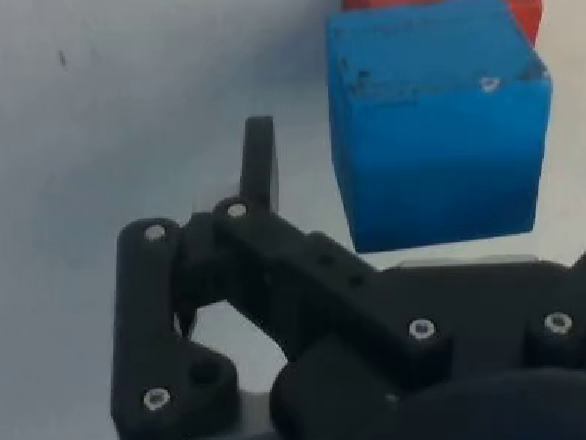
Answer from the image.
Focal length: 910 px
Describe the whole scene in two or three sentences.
A black robotic gripper with jointed links and silver screws fills the lower part of the view. Just beyond it, a scuffed blue block sits on a pale surface, with part of a red object visible behind it.

Which object, the blue cube near column 441, row 114 or the spot at column 299, row 5, has more distance to the camera?
spot at column 299, row 5

What is the depth value of the spot at column 44, row 334 in meters? Just the number.
0.388

Estimate the distance between the camera and the spot at column 534, row 418. Give it in meters. Just the number.
0.114

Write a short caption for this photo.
Black gripper near a blue block

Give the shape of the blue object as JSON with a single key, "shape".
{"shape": "cube"}

